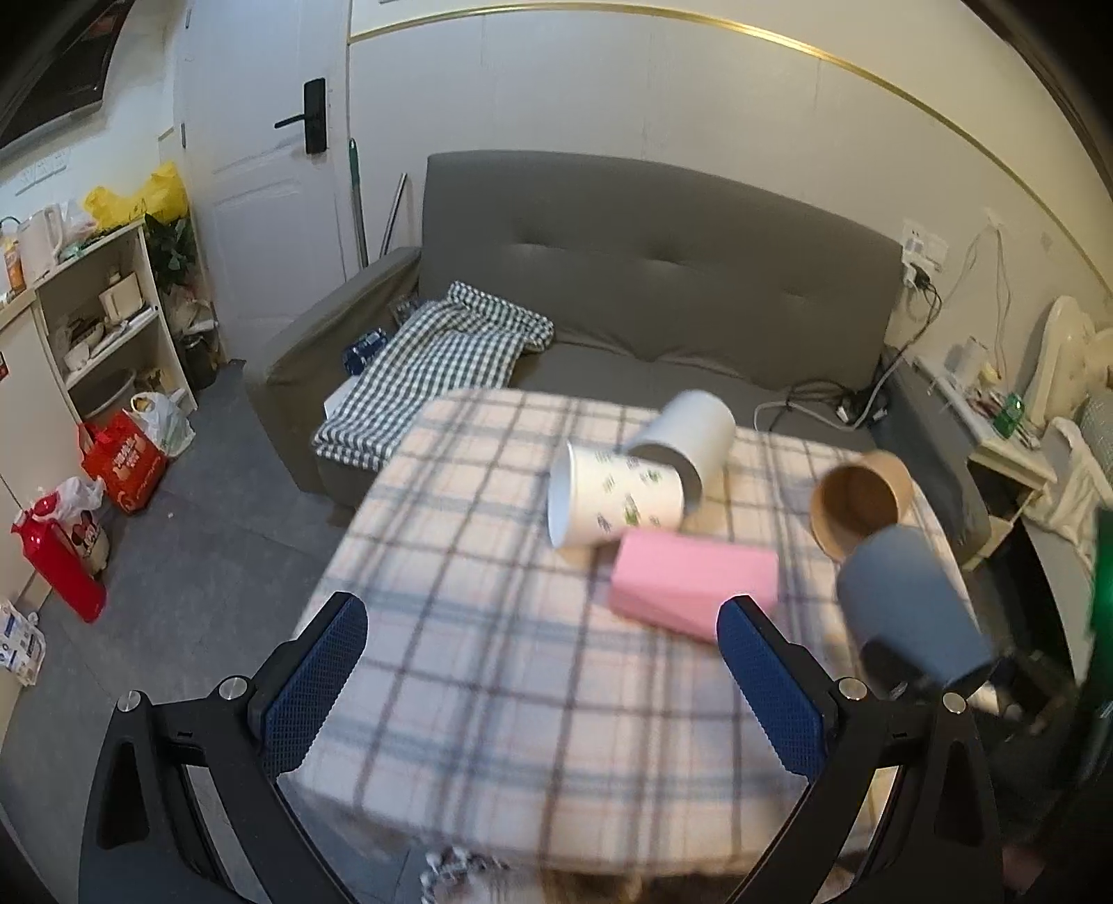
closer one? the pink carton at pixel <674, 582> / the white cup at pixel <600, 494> the pink carton
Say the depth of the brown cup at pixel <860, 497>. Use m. 0.331 m
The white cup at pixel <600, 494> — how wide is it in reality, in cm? 5.6 cm
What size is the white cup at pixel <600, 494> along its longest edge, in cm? 9.8 cm
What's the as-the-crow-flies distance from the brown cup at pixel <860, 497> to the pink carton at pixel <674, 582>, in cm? 26.0 cm
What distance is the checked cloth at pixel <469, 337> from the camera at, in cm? 79.9 cm
